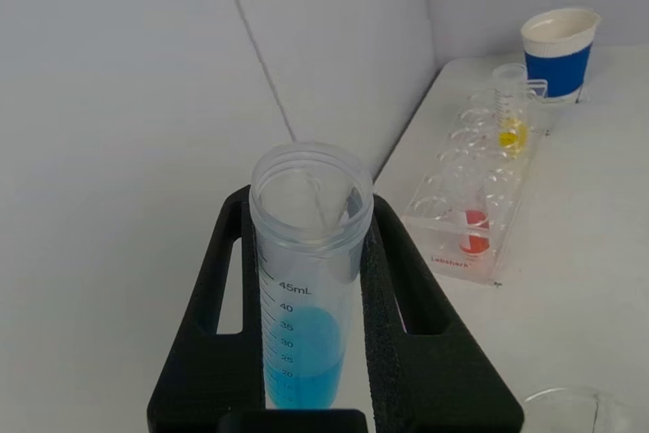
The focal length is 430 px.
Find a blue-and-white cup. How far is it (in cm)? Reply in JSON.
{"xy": [558, 31], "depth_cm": 56.2}
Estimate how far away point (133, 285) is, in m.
0.325
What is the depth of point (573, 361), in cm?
35.2
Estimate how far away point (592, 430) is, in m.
0.315
